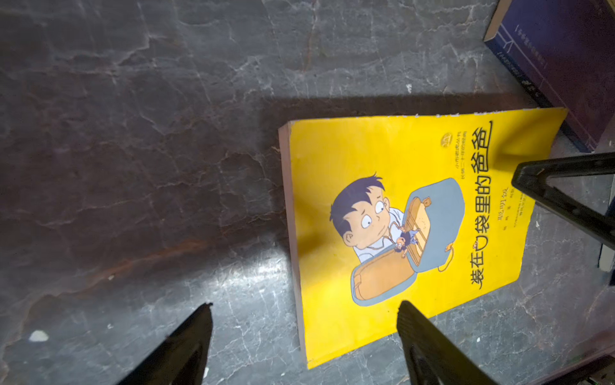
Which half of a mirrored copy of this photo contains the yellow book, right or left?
left
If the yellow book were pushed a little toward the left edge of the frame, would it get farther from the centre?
no
